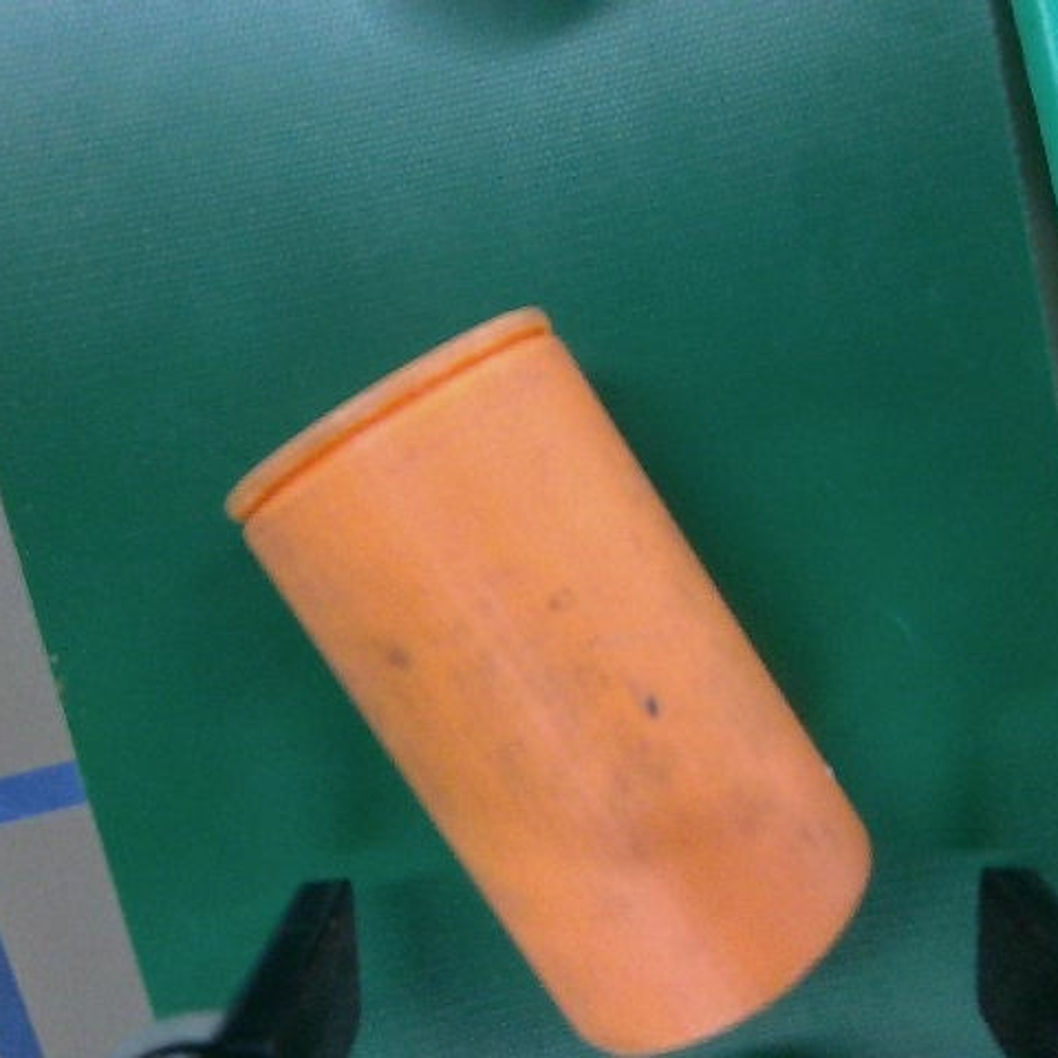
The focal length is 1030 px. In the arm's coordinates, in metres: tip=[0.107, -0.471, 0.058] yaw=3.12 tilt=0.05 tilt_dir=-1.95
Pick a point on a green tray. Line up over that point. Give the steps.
Green tray: at (206, 214)
Going straight down, the gripper lands at: (659, 898)
Gap right in the image ≈ -0.061 m
Gap up in the image ≈ 0.104 m
Image right, in the arm's axes = (cos(yaw), sin(yaw)) = (cos(3.12), sin(3.12)) = (-1.000, 0.022)
Image up, in the arm's axes = (-sin(yaw), cos(yaw)) = (-0.022, -1.000)
Move = gap right × image right + gap up × image up = -0.061 × (-1.000, 0.022) + 0.104 × (-0.022, -1.000) = (0.059, -0.105) m
Target = tip + move = (0.107, -0.471) + (0.059, -0.105) = (0.166, -0.576) m
Distance to move = √(0.059² + (-0.105)²) = 0.120 m
Lined up to begin with (within 0.02 m)? 0.120 ≥ 0.02, so no
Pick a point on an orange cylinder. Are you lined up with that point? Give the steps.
Orange cylinder: at (463, 534)
Going straight down, the gripper lands at: (659, 898)
Gap right in the image ≈ -0.024 m
Gap up in the image ≈ 0.060 m
Image right, in the arm's axes = (cos(yaw), sin(yaw)) = (cos(3.12), sin(3.12)) = (-1.000, 0.022)
Image up, in the arm's axes = (-sin(yaw), cos(yaw)) = (-0.022, -1.000)
Move = gap right × image right + gap up × image up = -0.024 × (-1.000, 0.022) + 0.060 × (-0.022, -1.000) = (0.023, -0.061) m
Target = tip + move = (0.107, -0.471) + (0.023, -0.061) = (0.130, -0.532) m
Distance to move = √(0.023² + (-0.061)²) = 0.065 m
Lined up (within 0.02 m)? 0.065 ≥ 0.02, so no
